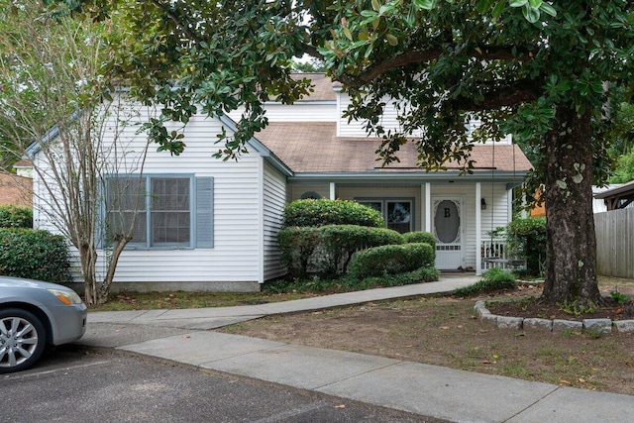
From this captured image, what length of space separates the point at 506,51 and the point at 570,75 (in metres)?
1.86

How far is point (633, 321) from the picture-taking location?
6.83m

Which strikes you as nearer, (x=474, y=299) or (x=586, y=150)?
(x=586, y=150)

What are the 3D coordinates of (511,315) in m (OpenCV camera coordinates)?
(2.69, 1.44, 7.68)

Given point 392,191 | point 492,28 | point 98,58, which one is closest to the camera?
point 492,28

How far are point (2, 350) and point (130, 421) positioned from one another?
2.43 metres

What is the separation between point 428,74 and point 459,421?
5810 mm

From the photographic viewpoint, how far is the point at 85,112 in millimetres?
10445

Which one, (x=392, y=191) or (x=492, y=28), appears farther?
(x=392, y=191)

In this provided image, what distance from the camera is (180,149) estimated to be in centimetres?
780

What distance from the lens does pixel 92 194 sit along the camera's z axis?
35.1 ft

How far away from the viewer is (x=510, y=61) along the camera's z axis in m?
8.75

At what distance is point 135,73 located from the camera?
354 inches

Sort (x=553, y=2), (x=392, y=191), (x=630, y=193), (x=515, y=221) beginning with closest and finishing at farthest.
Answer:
(x=553, y=2) → (x=515, y=221) → (x=392, y=191) → (x=630, y=193)

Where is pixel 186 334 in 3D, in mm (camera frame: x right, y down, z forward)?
(-1829, 1725, 7805)

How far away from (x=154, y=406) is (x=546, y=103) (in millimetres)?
5061

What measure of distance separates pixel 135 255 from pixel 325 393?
8.49 meters

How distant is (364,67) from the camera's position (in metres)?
9.15

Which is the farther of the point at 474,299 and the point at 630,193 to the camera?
the point at 630,193

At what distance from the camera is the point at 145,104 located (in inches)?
371

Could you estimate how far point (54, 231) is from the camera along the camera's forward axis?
40.0 feet

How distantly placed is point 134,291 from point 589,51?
1008cm

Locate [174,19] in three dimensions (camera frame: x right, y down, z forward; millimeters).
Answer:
(-2176, -2942, 8508)
